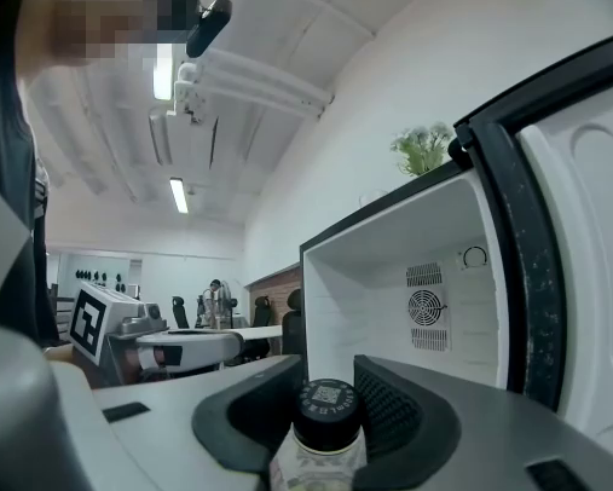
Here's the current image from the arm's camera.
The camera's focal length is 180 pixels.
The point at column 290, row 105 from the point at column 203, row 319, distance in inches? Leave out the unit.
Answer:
158.6
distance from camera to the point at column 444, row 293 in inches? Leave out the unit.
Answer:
12.4
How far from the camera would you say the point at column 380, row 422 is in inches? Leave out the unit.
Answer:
2.2
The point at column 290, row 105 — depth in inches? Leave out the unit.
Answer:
63.0
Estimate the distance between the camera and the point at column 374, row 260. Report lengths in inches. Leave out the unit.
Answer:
17.4
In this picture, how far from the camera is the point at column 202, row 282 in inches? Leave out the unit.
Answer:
165.0
